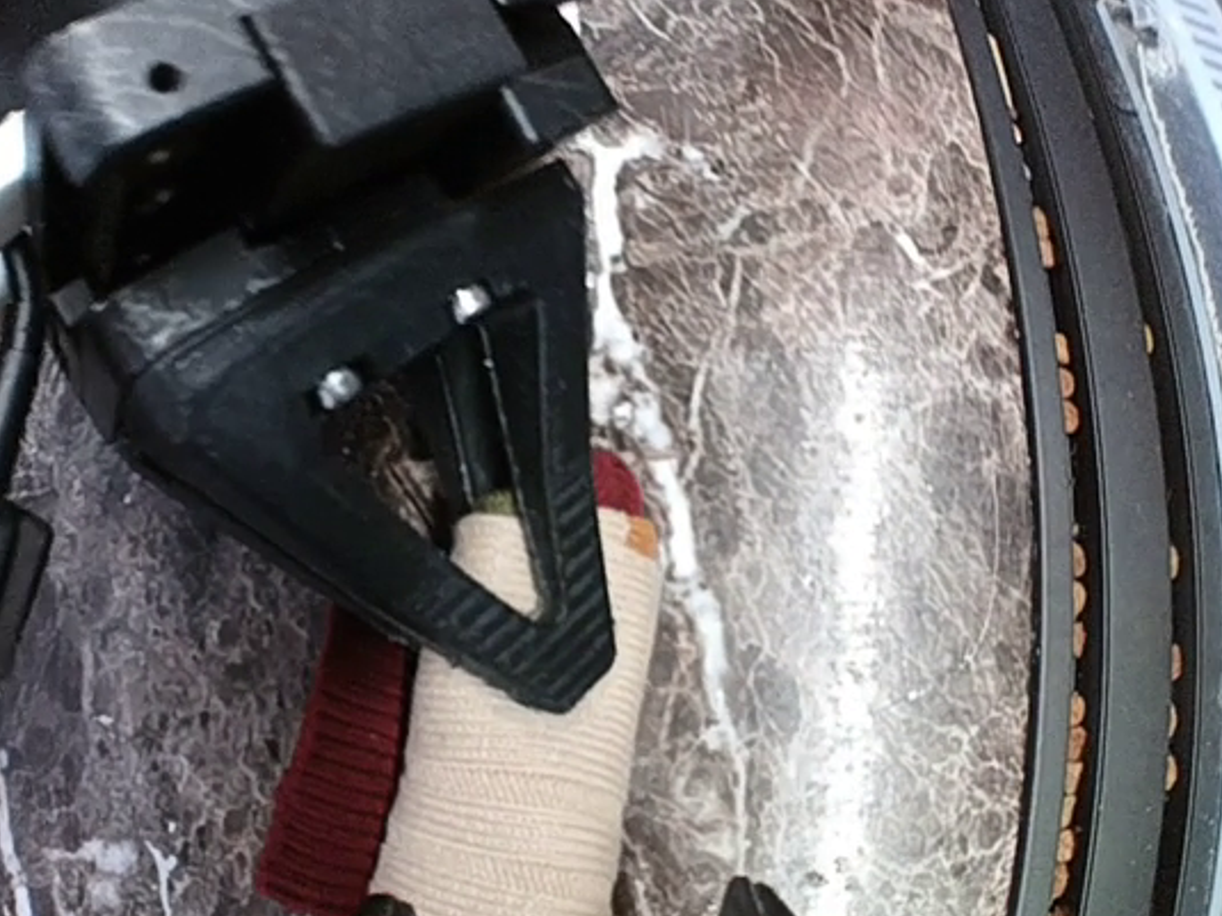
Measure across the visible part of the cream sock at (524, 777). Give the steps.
Real size: about 3.5 cm
Opposite edges: (405, 760), (626, 793)
Size in pixels = sqrt((626 - 405)^2 + (793 - 760)^2) = 223 px
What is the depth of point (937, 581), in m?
0.15
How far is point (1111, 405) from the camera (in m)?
0.15
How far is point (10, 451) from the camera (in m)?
0.08
